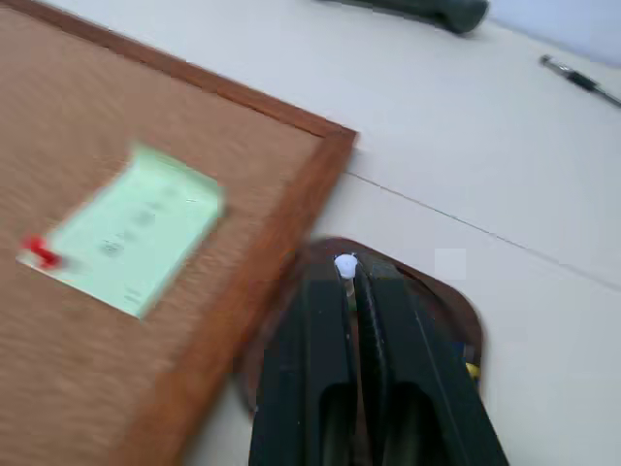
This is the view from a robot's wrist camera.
Question: Find the white pushpin. Give the pixel, then the depth in inches. If it isn't there, say unknown.
Answer: x=344, y=263, 3.6 inches

Question: How far from point x=311, y=161 is point x=72, y=336, in inches?
Answer: 5.5

